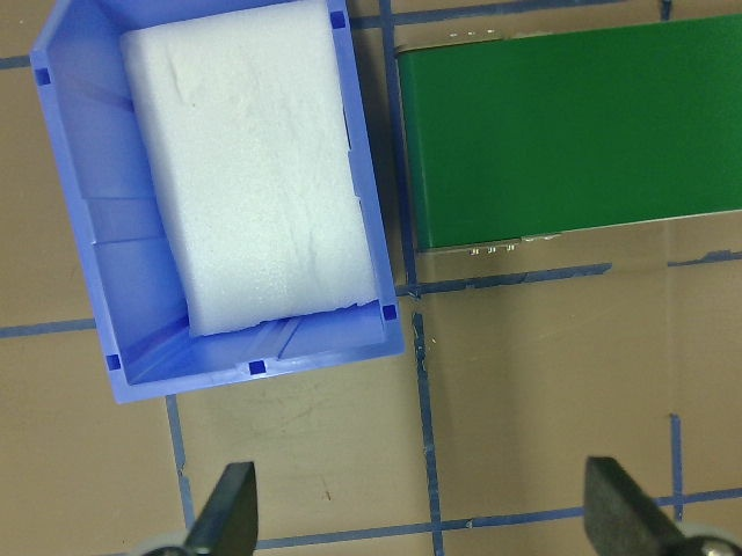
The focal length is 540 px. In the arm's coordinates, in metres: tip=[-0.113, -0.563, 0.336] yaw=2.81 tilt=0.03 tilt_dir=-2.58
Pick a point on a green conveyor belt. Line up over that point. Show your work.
Green conveyor belt: pixel (550, 133)
Going straight down, the gripper lands at: (389, 338)
Gap right in the picture ≈ 0.128 m
Gap up in the picture ≈ 0.144 m
Picture right, in the arm's axes = (cos(yaw), sin(yaw)) = (cos(2.81), sin(2.81)) = (-0.946, 0.326)
Picture up, in the arm's axes = (-sin(yaw), cos(yaw)) = (-0.326, -0.946)
Move = gap right * picture right + gap up * picture up = 0.128 * (-0.946, 0.326) + 0.144 * (-0.326, -0.946) = (-0.168, -0.094) m
New position = tip + move = (-0.113, -0.563) + (-0.168, -0.094) = (-0.281, -0.657) m
Length of the move = sqrt((-0.168)^2 + (-0.094)^2) = 0.193 m
Lined up before moving (within 0.02 m)? 0.193 >= 0.02, so no
